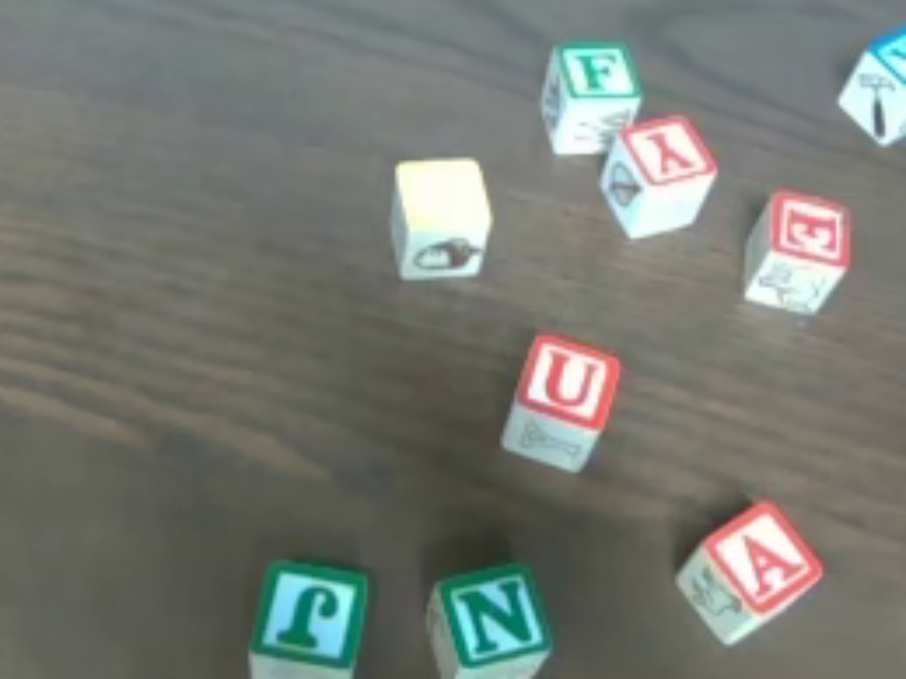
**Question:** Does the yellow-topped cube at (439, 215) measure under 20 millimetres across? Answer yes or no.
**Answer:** No.

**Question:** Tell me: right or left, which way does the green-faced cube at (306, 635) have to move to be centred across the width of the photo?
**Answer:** Right.

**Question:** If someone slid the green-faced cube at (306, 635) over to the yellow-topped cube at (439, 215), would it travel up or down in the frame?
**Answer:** Up.

